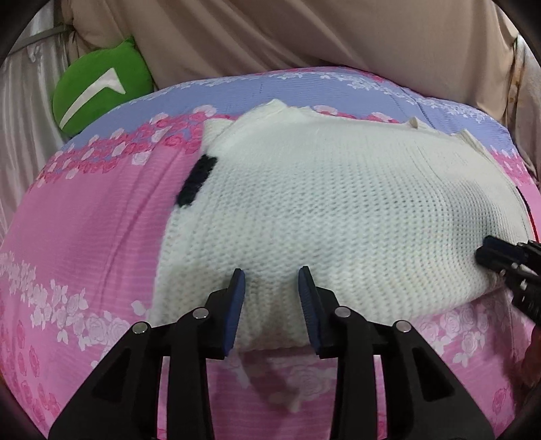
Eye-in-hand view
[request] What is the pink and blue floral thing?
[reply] It is a bedsheet.
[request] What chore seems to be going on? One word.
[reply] Folding
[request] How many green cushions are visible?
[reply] There is one green cushion.
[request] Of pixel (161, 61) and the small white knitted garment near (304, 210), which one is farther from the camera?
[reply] pixel (161, 61)
